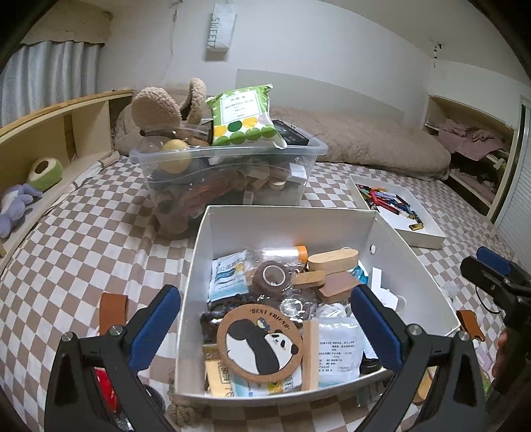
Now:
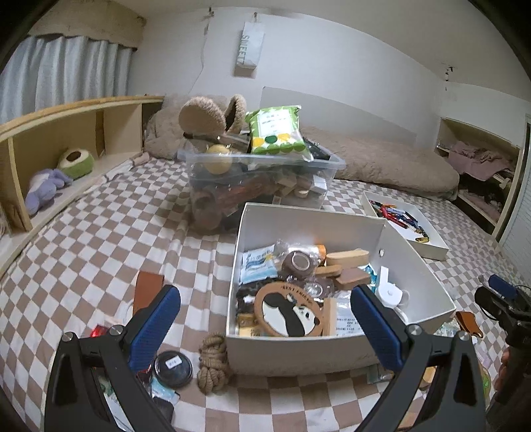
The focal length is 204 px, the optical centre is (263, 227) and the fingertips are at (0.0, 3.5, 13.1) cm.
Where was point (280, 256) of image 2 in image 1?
[252, 267]
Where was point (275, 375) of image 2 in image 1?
[251, 407]
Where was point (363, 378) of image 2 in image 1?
[352, 401]
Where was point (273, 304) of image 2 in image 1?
[240, 336]
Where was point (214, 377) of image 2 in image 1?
[183, 414]
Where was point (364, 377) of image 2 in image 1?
[353, 400]
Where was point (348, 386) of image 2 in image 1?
[335, 411]
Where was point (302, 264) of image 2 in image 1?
[276, 279]
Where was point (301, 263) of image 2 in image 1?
[274, 277]
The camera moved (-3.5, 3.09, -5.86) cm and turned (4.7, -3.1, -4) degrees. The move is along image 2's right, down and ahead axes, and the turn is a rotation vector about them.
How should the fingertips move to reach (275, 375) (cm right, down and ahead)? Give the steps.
Same point in image 1: (251, 407)
Lens distortion: too large to triangulate
Depth ≈ 20.9 cm
Right of the camera ≈ 1.5 cm
Down from the camera ≈ 18.7 cm
Offset = (right, down, depth) − fingertips = (1.5, 18.7, 20.9) − (0.0, 3.5, 13.1) = (1.5, 15.2, 7.8) cm
Would the fingertips close on that exact spot? no
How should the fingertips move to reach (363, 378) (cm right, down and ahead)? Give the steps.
Same point in image 1: (352, 401)
Lens distortion: too large to triangulate
Depth ≈ 20.8 cm
Right of the camera ≈ 14.4 cm
Down from the camera ≈ 21.7 cm
Offset = (right, down, depth) − fingertips = (14.4, 21.7, 20.8) − (0.0, 3.5, 13.1) = (14.4, 18.2, 7.7) cm
Would the fingertips close on that exact spot? no
